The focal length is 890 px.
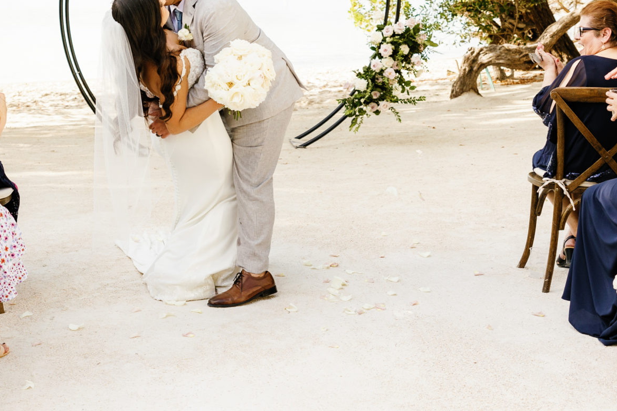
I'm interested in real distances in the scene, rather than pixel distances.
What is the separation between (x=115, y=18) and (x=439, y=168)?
4.69m

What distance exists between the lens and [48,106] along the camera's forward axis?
16320 mm

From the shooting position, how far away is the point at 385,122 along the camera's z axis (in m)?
11.7

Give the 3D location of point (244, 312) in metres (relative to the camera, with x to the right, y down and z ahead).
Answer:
(-0.32, 0.52, 4.46)

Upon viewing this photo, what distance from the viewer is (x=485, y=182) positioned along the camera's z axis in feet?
25.0

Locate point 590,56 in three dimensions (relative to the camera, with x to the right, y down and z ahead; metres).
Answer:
(1.52, -0.81, 4.94)

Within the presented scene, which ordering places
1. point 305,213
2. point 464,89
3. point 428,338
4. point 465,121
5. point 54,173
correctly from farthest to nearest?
point 464,89
point 465,121
point 54,173
point 305,213
point 428,338

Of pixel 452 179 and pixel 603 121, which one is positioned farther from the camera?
pixel 452 179

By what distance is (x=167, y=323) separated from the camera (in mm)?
4296

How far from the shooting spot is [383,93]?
6264mm

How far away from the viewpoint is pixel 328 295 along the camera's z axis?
15.5ft

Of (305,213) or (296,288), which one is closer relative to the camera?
(296,288)

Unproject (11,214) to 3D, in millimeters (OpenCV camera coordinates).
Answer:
(-1686, 56, 4969)

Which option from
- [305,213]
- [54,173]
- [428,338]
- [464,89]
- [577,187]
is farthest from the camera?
[464,89]

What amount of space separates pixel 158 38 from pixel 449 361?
6.53ft

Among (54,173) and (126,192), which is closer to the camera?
(126,192)

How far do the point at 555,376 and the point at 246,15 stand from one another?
2.36 m

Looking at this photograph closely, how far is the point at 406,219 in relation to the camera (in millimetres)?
6416

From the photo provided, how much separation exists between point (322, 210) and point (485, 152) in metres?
2.88

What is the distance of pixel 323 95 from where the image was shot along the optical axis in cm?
1735

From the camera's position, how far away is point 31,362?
377 centimetres

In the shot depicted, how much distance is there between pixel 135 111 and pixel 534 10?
11374mm

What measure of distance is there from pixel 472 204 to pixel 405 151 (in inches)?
106
